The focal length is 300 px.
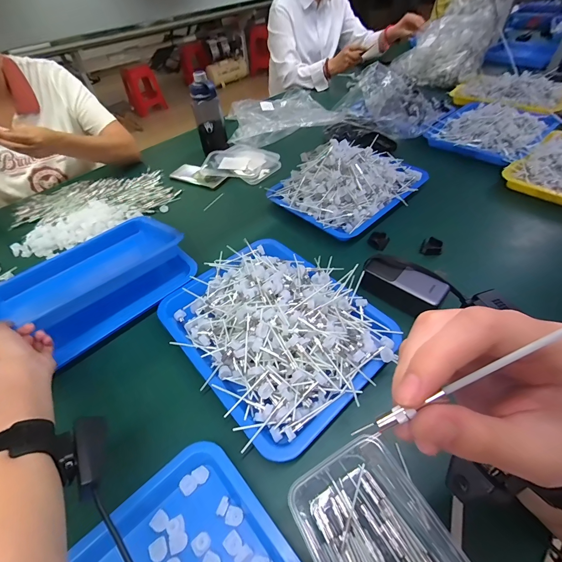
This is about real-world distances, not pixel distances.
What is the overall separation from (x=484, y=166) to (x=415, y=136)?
0.21 meters

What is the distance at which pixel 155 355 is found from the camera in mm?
484

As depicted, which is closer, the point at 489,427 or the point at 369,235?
the point at 489,427

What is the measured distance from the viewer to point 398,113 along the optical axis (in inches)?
37.47

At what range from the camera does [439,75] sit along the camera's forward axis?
116.2 cm

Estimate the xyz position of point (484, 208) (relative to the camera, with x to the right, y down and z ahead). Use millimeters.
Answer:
(472, -169, 689)

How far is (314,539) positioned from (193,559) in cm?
12.6

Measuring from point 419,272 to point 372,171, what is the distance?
29.1cm

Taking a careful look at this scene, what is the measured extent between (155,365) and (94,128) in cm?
81.6

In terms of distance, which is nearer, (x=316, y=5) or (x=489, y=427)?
(x=489, y=427)

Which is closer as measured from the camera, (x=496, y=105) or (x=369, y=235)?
(x=369, y=235)

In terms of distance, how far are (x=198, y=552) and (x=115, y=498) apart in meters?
0.13

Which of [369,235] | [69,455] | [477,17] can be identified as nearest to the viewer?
[69,455]

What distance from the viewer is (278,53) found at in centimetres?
128.9

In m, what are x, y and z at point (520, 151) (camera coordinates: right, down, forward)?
(0.625, -0.339, 0.774)

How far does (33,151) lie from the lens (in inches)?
25.81

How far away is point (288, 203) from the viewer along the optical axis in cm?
68.0

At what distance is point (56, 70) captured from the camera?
32.16 inches

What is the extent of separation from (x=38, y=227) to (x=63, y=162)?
294 mm

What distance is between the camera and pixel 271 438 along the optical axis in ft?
1.22

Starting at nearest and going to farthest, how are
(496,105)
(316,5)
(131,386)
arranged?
(131,386), (496,105), (316,5)

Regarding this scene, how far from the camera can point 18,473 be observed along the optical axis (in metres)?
0.23

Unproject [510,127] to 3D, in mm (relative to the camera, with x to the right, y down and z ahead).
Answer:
(623, -416, 803)
